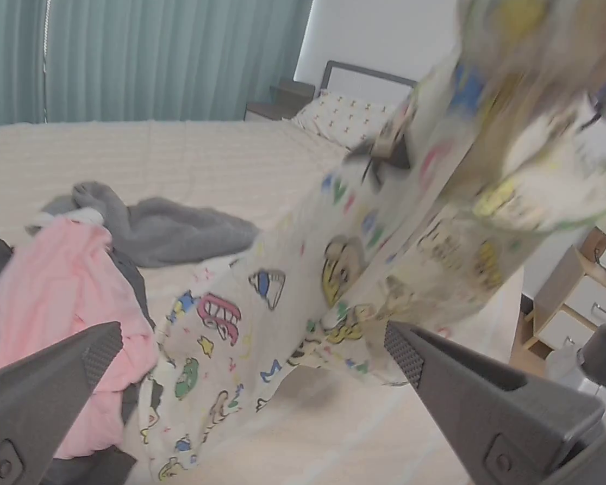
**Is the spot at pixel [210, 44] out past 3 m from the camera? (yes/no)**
No

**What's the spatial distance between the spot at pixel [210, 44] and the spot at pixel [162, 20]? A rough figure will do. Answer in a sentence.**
Measured in 3D, the distance from the spot at pixel [210, 44] to the spot at pixel [162, 20] is 0.3 m.

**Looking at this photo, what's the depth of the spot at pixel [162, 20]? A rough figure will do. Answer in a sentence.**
The distance from the camera to the spot at pixel [162, 20] is 1.0 m.

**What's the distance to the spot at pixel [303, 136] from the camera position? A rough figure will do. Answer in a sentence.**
The depth at the spot at pixel [303, 136] is 1.4 m.

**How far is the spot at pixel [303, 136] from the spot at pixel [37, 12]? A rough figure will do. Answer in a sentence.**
The spot at pixel [37, 12] lies at a distance from the spot at pixel [303, 136] of about 1.4 m.

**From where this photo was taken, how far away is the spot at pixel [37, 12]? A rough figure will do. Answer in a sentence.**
The spot at pixel [37, 12] appears at a camera distance of 0.6 m.

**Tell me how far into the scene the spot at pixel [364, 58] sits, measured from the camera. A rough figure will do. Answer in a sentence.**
From the lens, the spot at pixel [364, 58] is about 1.5 m away.

